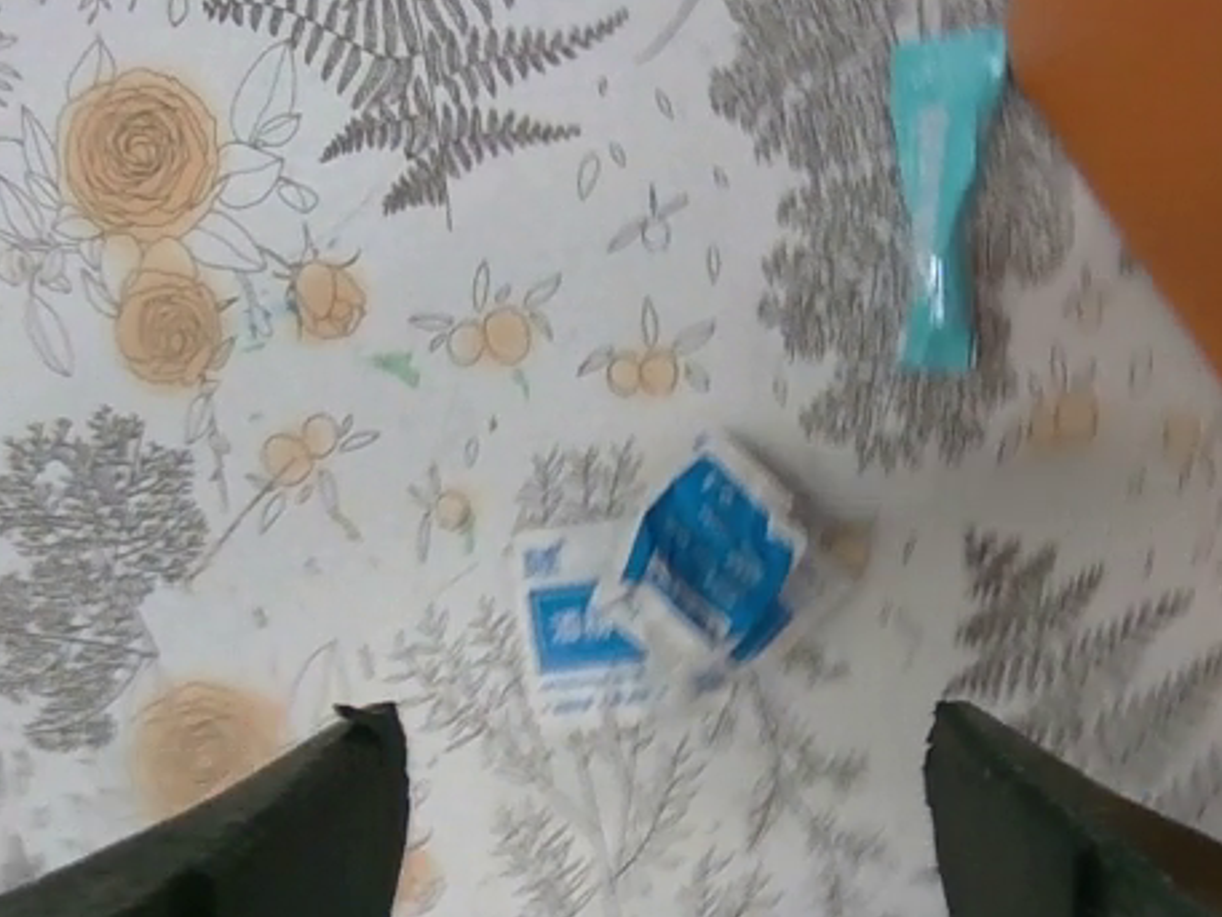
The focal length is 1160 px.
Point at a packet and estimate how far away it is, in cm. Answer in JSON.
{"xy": [947, 68], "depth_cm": 25.3}
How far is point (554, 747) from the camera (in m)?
0.279
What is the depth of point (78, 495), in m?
0.282
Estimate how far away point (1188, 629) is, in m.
0.266
